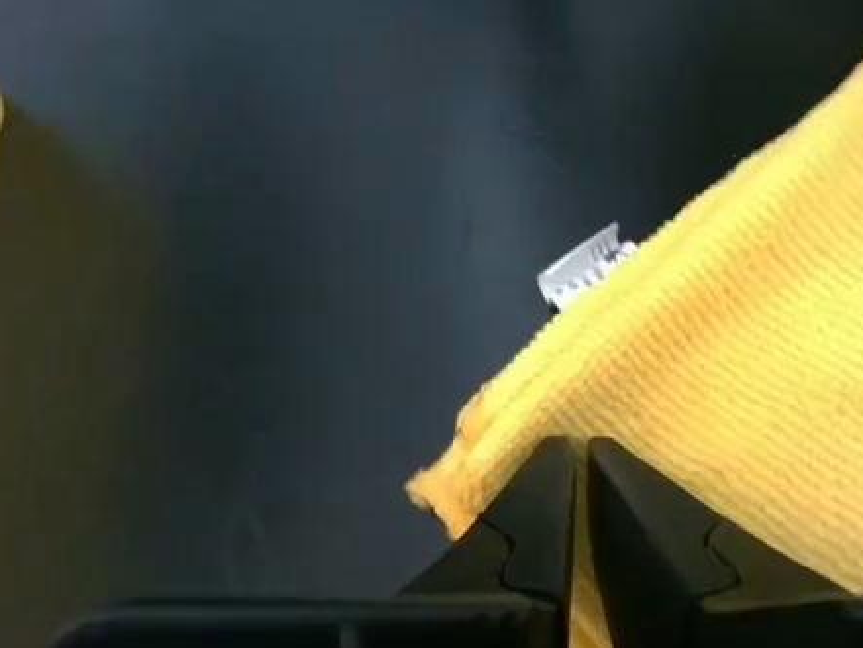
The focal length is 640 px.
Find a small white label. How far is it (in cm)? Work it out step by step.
Position in the image: (579, 271)
Endpoints: (544, 297), (619, 240)
Size in the image = √((619 - 544)² + (297 - 240)²) = 94 px
Actual size ≈ 2.1 cm
Distance = focal length × actual size / size in the image = 640 × 2.1 / 94 = 14.3 cm
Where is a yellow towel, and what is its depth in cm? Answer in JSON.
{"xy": [858, 346], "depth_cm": 11.5}
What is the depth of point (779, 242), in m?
0.12
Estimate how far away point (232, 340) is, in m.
0.15
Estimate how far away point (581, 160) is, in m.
0.15
